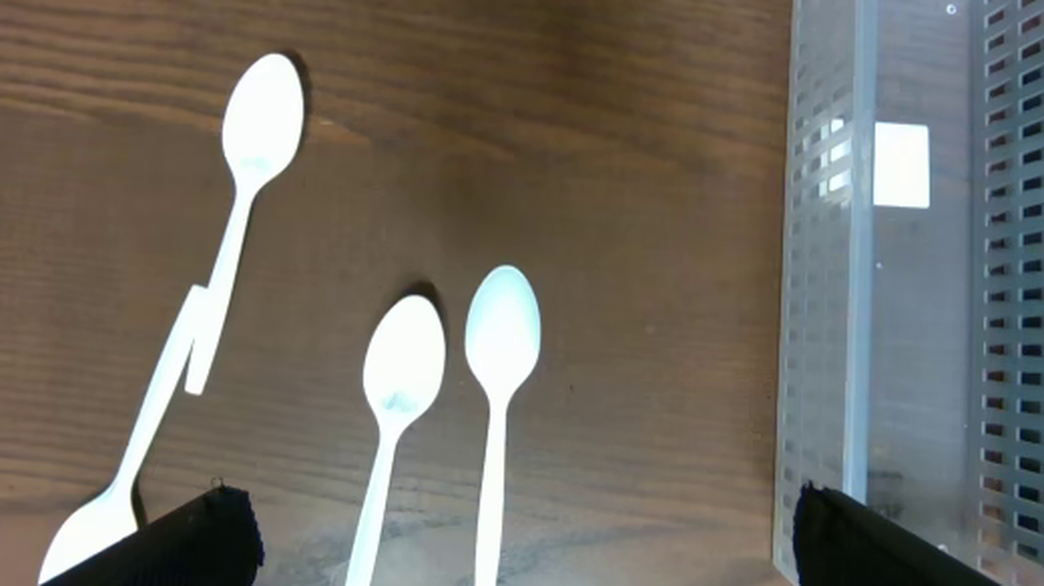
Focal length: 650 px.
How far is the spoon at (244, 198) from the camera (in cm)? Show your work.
True size: about 17.1 cm
Endpoints: (195, 394), (280, 56)
Apparent size = sqrt((280 - 195)^2 + (394 - 56)^2) = 349 px
Distance from the camera = focal length * true size / apparent size = 650 * 17.1 / 349 = 31.8 cm
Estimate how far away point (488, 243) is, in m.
0.331
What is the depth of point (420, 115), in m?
0.333
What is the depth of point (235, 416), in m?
0.317
